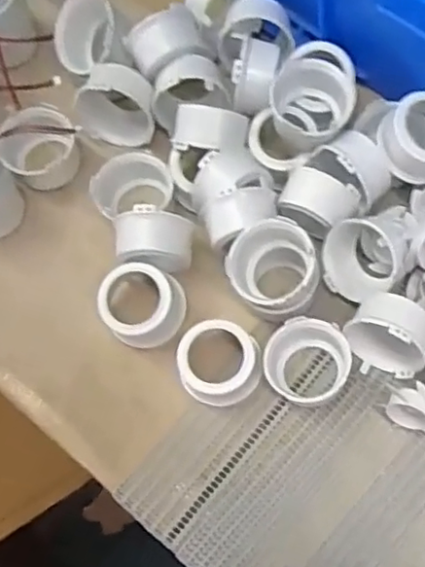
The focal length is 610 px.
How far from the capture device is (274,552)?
13.73 inches

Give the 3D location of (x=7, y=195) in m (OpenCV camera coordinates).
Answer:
(-0.142, -0.056, 0.474)

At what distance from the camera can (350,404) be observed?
37.7 centimetres

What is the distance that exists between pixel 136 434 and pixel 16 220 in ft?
0.610

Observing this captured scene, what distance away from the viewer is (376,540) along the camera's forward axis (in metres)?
0.342

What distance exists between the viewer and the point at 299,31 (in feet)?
1.586

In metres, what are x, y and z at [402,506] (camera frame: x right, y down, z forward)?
(0.117, 0.138, 0.348)

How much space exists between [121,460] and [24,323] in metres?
0.124

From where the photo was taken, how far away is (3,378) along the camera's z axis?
0.425m

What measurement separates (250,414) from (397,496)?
0.351ft

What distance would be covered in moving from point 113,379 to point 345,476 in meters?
0.166

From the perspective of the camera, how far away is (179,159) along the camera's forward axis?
0.441 metres

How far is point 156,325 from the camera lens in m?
0.397

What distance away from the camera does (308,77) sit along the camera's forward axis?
0.426 meters

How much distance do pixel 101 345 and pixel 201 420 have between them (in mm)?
89

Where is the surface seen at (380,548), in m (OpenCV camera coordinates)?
(0.101, 0.161, 0.340)

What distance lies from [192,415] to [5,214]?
0.203 m

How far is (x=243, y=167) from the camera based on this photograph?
0.412 meters
